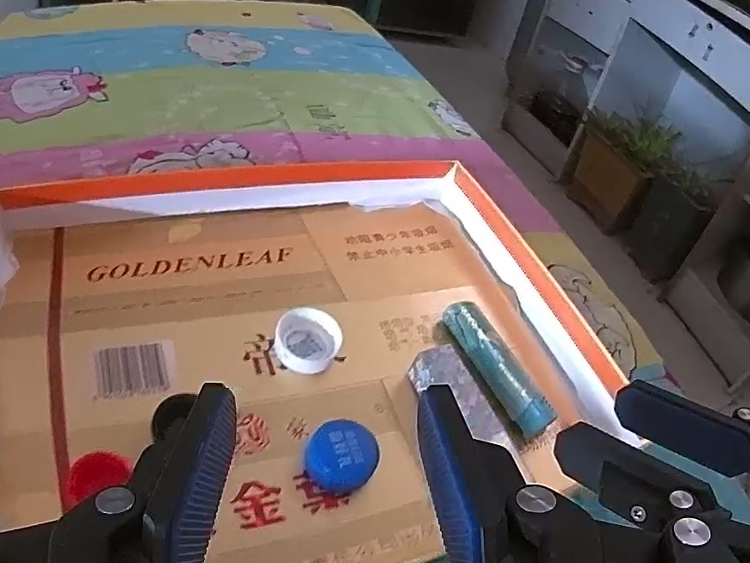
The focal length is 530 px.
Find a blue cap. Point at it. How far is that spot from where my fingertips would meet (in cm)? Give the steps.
Where the fingertips would meet: at (329, 398), depth ≈ 13.1 cm
Blue cap: at (342, 449), depth ≈ 20.6 cm
Forward = object depth - fingertip depth = 20.6 - 13.1 = 7.5 cm
Right of the fingertips ≈ 0.5 cm
Down from the fingertips ≈ 4.2 cm
Distance = sqrt(forward^2 + right^2 + down^2) = sqrt(7.5^2 + 0.5^2 + 4.2^2) = 8.6 cm
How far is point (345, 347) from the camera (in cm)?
25.8
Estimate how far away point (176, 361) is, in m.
0.230
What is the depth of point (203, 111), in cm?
41.3
